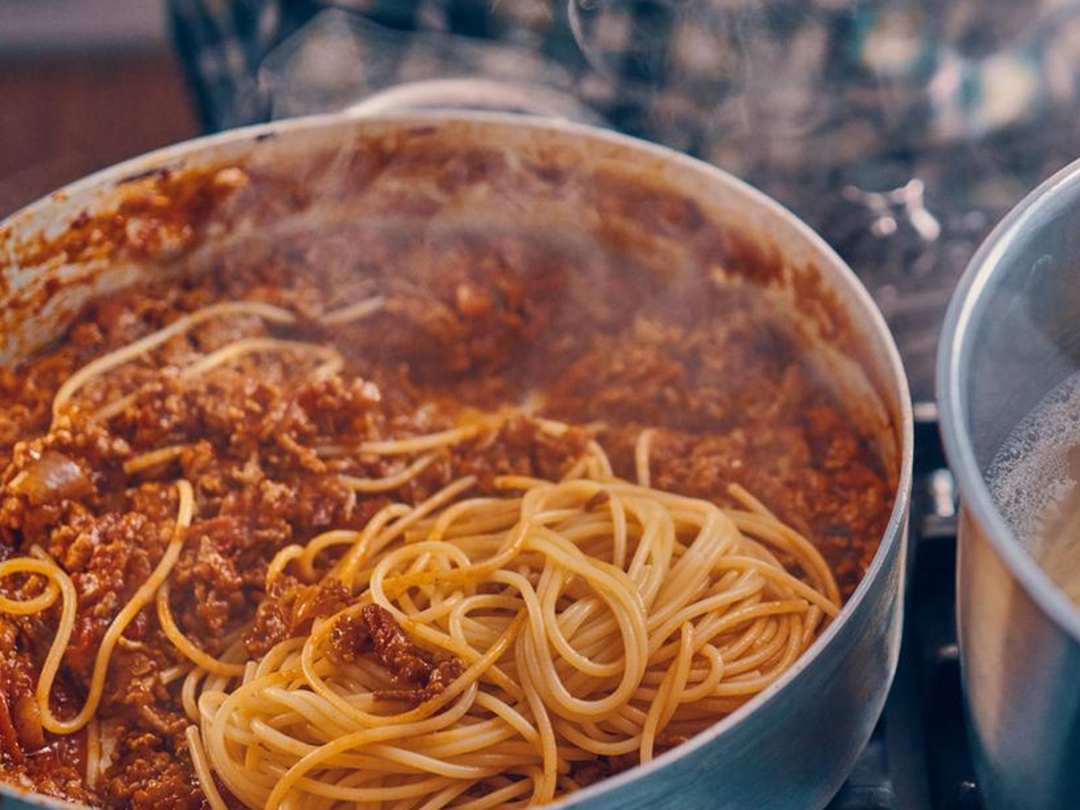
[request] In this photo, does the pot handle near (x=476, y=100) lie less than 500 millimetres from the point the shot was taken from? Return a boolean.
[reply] false
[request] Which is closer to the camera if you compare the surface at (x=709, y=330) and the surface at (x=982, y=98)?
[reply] the surface at (x=709, y=330)
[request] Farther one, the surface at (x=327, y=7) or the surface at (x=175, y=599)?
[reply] the surface at (x=327, y=7)
